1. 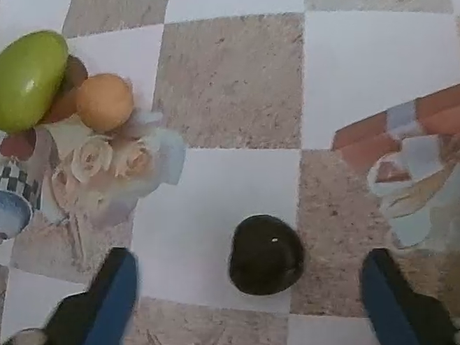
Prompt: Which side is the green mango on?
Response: Left

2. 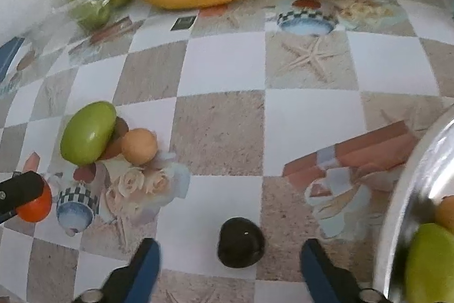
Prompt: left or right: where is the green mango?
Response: Left

